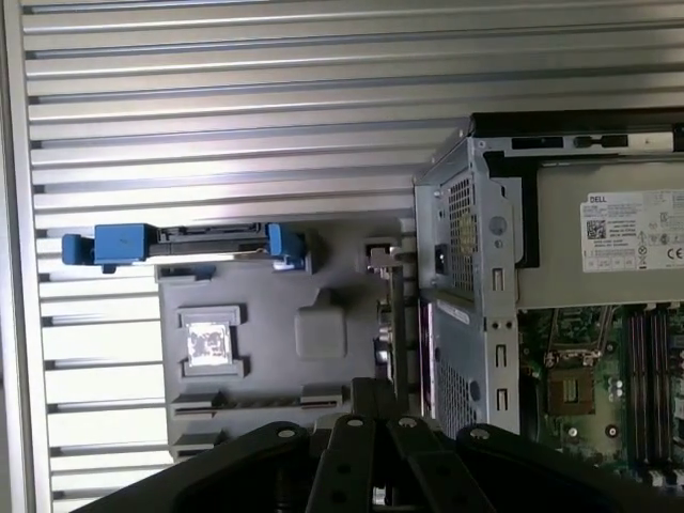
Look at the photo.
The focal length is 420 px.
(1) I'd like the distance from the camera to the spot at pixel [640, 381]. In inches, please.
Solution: Its depth is about 14.3 inches.
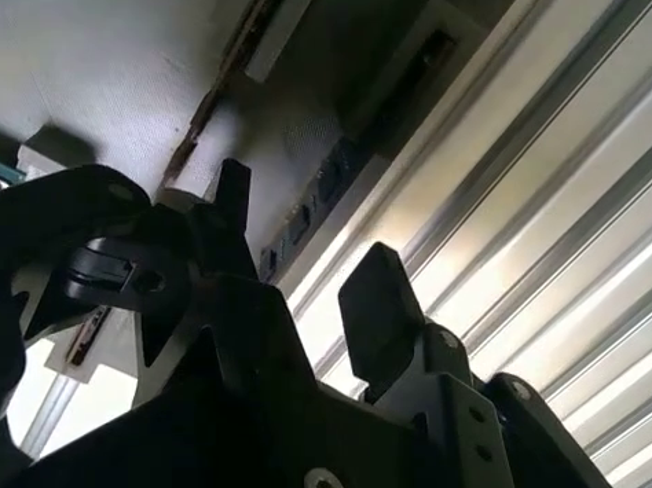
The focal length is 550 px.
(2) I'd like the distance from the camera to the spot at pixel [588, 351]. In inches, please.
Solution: Its depth is about 8.0 inches.
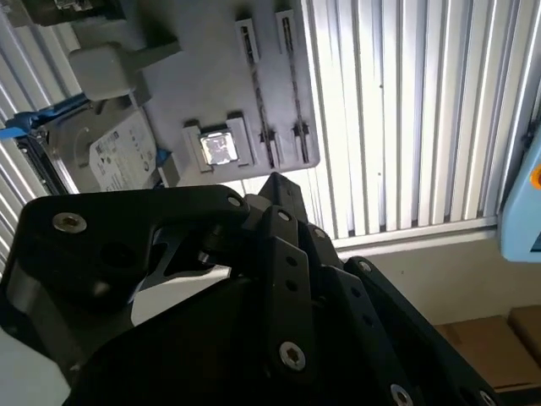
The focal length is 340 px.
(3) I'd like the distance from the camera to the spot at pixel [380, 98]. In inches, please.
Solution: Its depth is about 13.4 inches.
